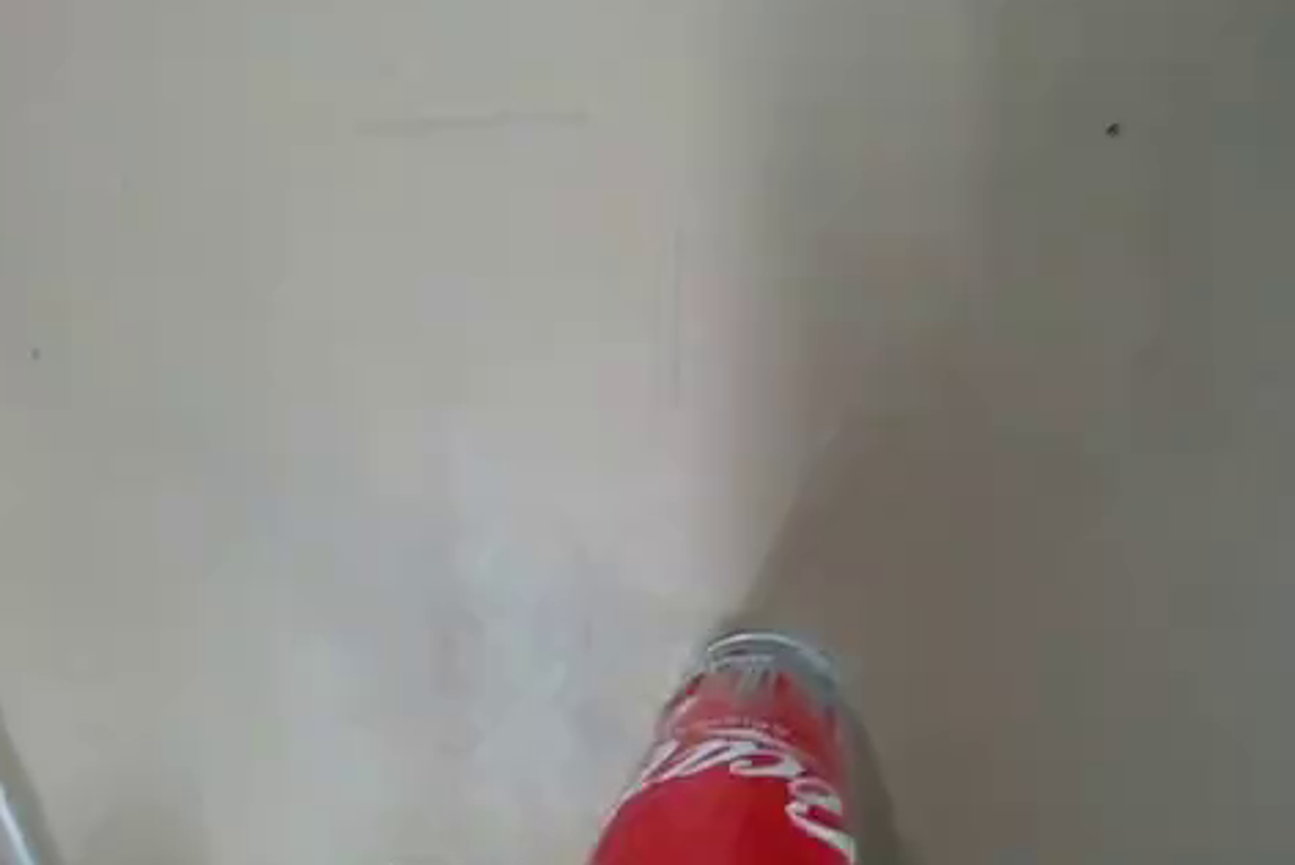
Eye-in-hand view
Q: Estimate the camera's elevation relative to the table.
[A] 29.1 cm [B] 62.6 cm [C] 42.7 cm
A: [A]
